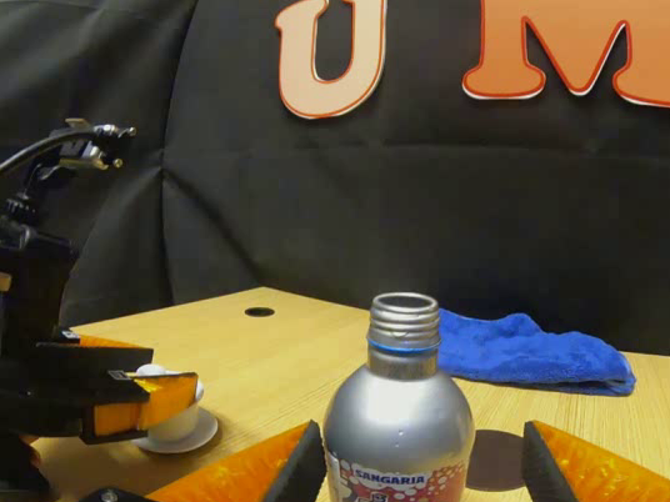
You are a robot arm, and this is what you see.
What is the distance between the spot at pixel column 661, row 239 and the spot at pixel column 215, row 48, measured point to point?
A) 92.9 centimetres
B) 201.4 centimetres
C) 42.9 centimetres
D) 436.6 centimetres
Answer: A
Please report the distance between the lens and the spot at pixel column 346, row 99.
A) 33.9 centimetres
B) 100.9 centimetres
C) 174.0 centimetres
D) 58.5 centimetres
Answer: D
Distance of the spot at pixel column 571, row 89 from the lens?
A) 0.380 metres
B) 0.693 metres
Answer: A
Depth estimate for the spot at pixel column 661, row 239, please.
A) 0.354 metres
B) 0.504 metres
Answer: A
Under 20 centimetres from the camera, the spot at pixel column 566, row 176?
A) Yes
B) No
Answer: B
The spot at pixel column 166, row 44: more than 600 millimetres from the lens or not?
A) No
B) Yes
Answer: B
